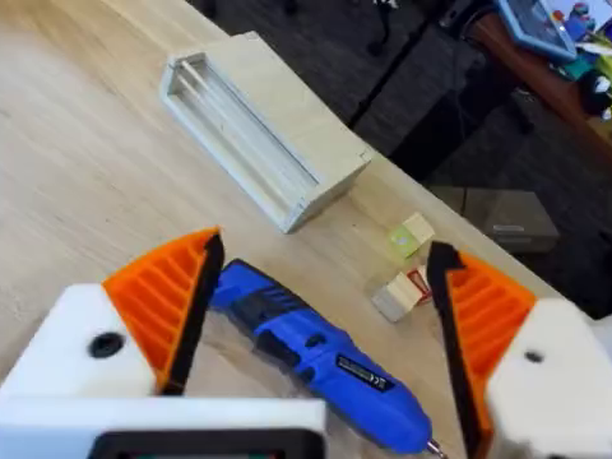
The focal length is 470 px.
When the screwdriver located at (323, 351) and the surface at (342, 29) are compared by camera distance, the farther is the surface at (342, 29).
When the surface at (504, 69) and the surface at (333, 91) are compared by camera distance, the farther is the surface at (333, 91).
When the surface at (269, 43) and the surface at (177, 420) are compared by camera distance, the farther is the surface at (269, 43).
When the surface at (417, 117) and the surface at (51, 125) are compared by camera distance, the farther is the surface at (417, 117).
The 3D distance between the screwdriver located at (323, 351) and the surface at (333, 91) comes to one hundred ninety centimetres.
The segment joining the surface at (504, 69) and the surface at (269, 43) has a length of one hundred sixteen centimetres.
